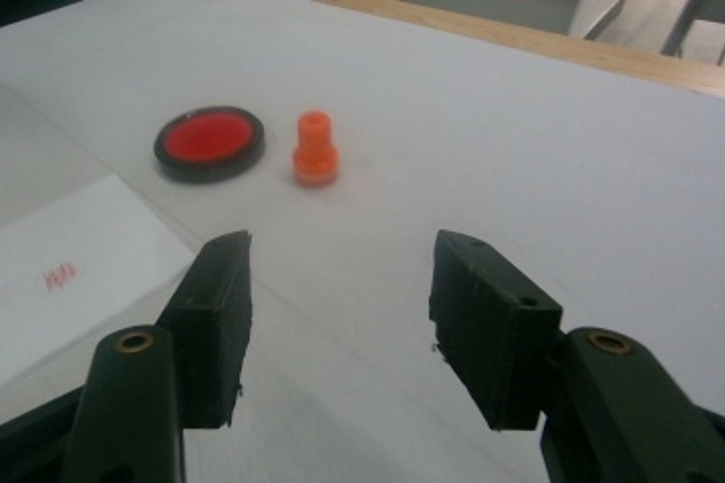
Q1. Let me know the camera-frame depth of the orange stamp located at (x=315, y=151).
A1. ~247 millimetres

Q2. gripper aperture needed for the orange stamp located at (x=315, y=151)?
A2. ~24 millimetres

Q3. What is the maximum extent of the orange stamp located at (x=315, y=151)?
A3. ~42 millimetres

